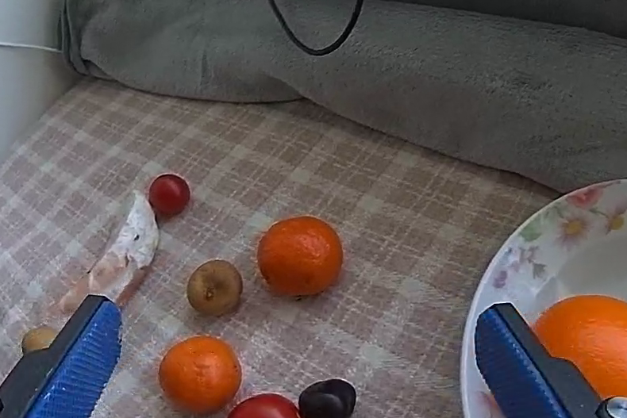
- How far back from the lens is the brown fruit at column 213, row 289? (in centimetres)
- About 23.0 centimetres.
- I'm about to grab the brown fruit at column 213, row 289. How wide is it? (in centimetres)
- About 2.7 centimetres.
